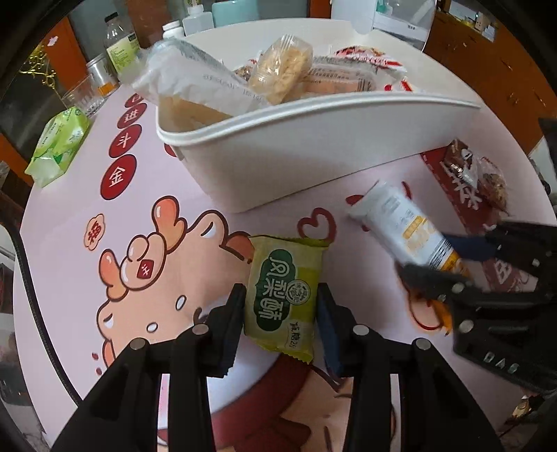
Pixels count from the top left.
Prompt: How far off is the point at (158,121) from whoever took this picture (millimetres)?
Response: 81

Prompt: How far off is the point at (258,369) from whoever took this picture (millimetres)?
Response: 118

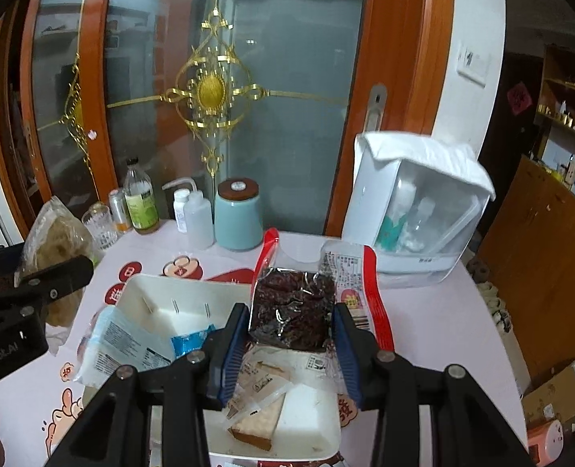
Prompt: How far off is the point at (217,303) from whoever took this picture (millimetres)?
Response: 375

Prompt: How far off is the point at (429,278) from whoever took this picture (millimetres)?
Response: 475

